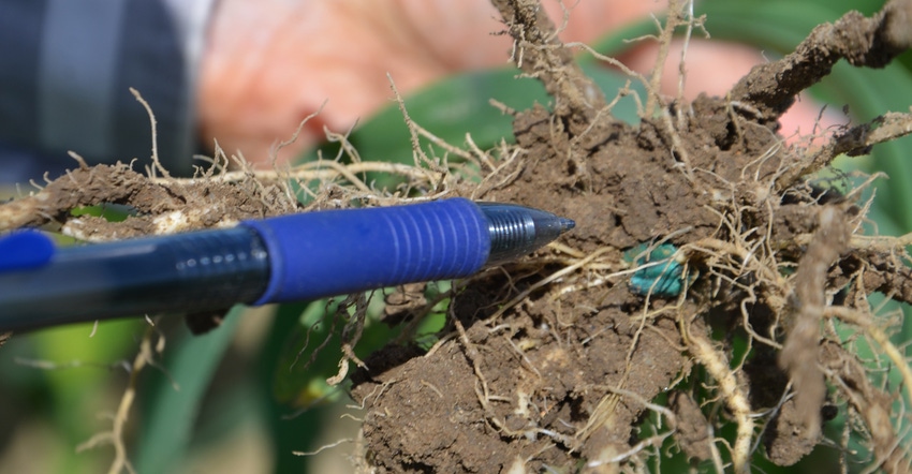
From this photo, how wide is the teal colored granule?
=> roughly 0.009 meters
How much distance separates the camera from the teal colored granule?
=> roughly 0.162 meters
